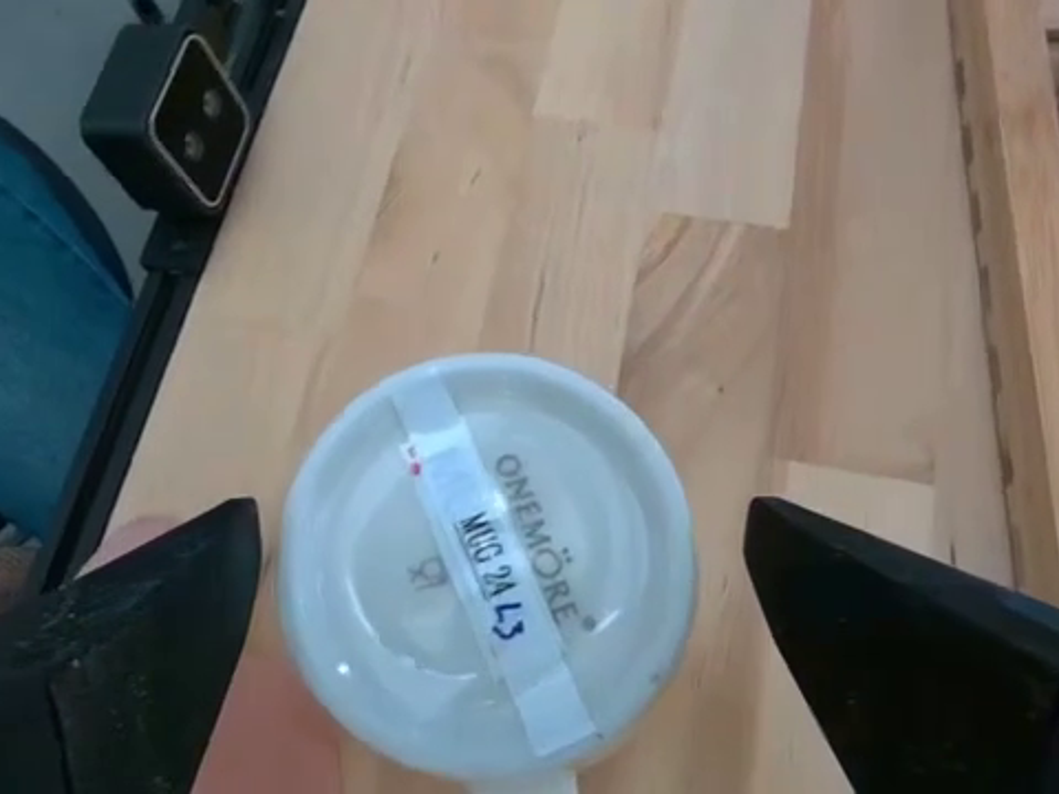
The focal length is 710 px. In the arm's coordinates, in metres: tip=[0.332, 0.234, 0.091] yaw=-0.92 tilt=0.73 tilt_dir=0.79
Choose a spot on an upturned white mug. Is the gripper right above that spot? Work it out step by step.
Upturned white mug: pixel (490, 561)
Where the gripper would land: (514, 521)
Error right in the image ≈ -0.003 m
Error up in the image ≈ -0.006 m
Image right, in the arm's axes = (cos(yaw), sin(yaw)) = (cos(-0.92), sin(-0.92)) = (0.606, -0.796)
Image up, in the arm's axes = (-sin(yaw), cos(yaw)) = (0.796, 0.606)
Move = error right × image right + error up × image up = -0.003 × (0.606, -0.796) + (-0.006) × (0.796, 0.606) = (-0.007, -0.001) m
New position = tip + move = (0.332, 0.234) + (-0.007, -0.001) = (0.325, 0.233) m
Distance to move = √((-0.007)² + (-0.001)²) = 0.007 m
Lined up (within 0.02 m)? 0.007 < 0.02, so yes
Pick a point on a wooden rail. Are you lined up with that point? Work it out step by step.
Wooden rail: pixel (1011, 287)
Where the gripper would land: (514, 521)
Error right in the image ≈ 0.142 m
Error up in the image ≈ 0.081 m
Image right, in the arm's axes = (cos(yaw), sin(yaw)) = (cos(-0.92), sin(-0.92)) = (0.606, -0.796)
Image up, in the arm's axes = (-sin(yaw), cos(yaw)) = (0.796, 0.606)
Move = error right × image right + error up × image up = 0.142 × (0.606, -0.796) + 0.081 × (0.796, 0.606) = (0.151, -0.064) m
New position = tip + move = (0.332, 0.234) + (0.151, -0.064) = (0.483, 0.170) m
Distance to move = √(0.151² + (-0.064)²) = 0.164 m
Lined up (within 0.02 m)? 0.164 ≥ 0.02, so no
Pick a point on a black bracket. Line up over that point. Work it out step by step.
Black bracket: pixel (197, 100)
Where the gripper would land: (514, 521)
Error right in the image ≈ -0.101 m
Error up in the image ≈ 0.153 m
Image right, in the arm's axes = (cos(yaw), sin(yaw)) = (cos(-0.92), sin(-0.92)) = (0.606, -0.796)
Image up, in the arm's axes = (-sin(yaw), cos(yaw)) = (0.796, 0.606)
Move = error right × image right + error up × image up = -0.101 × (0.606, -0.796) + 0.153 × (0.796, 0.606) = (0.061, 0.173) m
New position = tip + move = (0.332, 0.234) + (0.061, 0.173) = (0.393, 0.407) m
Distance to move = √(0.061² + 0.173²) = 0.183 m
Lined up before the move (within 0.02 m)? 0.183 ≥ 0.02, so no
